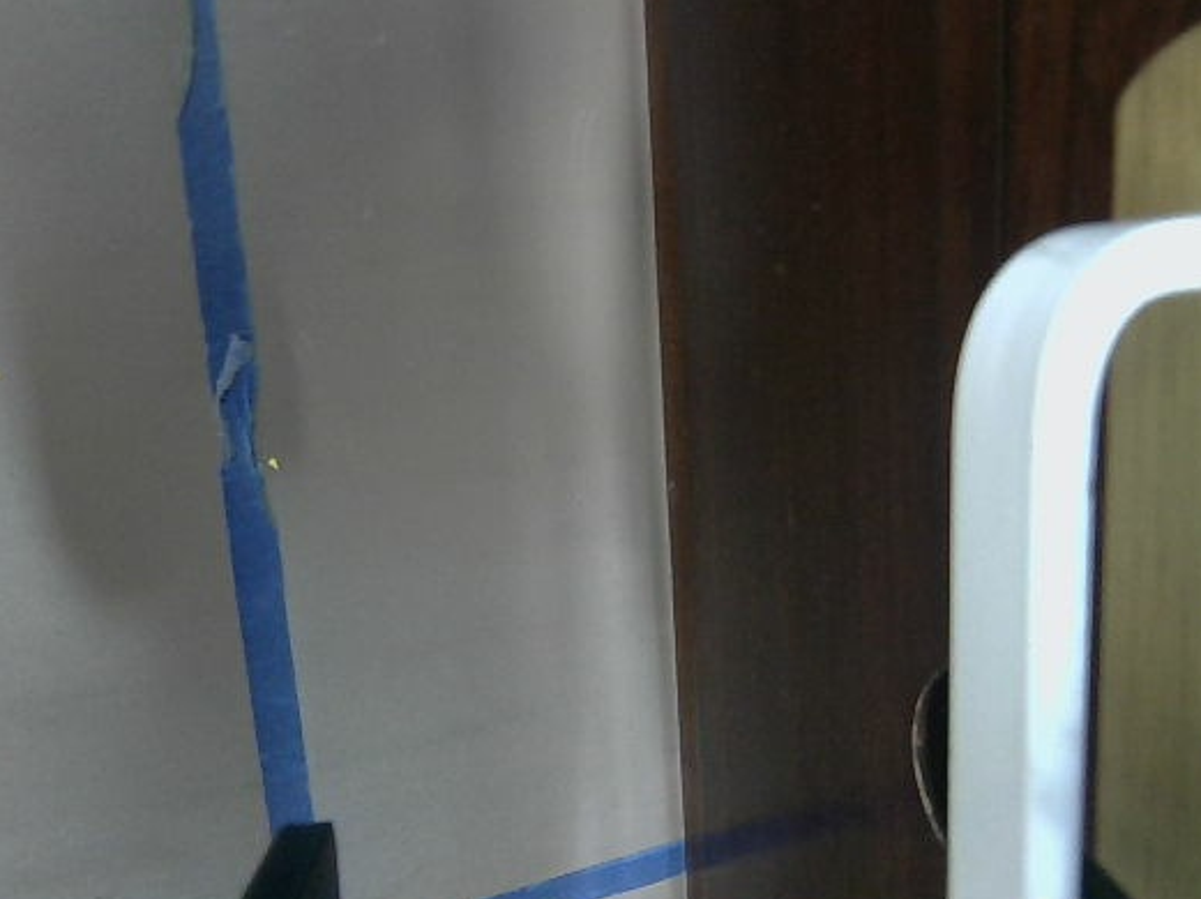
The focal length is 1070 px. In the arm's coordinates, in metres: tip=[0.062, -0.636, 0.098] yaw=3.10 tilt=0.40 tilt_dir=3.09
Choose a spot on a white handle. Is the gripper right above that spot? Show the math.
White handle: pixel (1061, 303)
Where the gripper would land: (460, 656)
Error right in the image ~ 0.029 m
Error up in the image ~ 0.078 m
Image right, in the arm's axes = (cos(yaw), sin(yaw)) = (cos(3.10), sin(3.10)) = (-0.999, 0.042)
Image up, in the arm's axes = (-sin(yaw), cos(yaw)) = (-0.042, -0.999)
Move = error right * image right + error up * image up = 0.029 * (-0.999, 0.042) + 0.078 * (-0.042, -0.999) = (-0.032, -0.077) m
New position = tip + move = (0.062, -0.636) + (-0.032, -0.077) = (0.030, -0.713) m
Length of the move = sqrt((-0.032)**2 + (-0.077)**2) = 0.083 m
Lined up (within 0.02 m)? 0.083 >= 0.02, so no
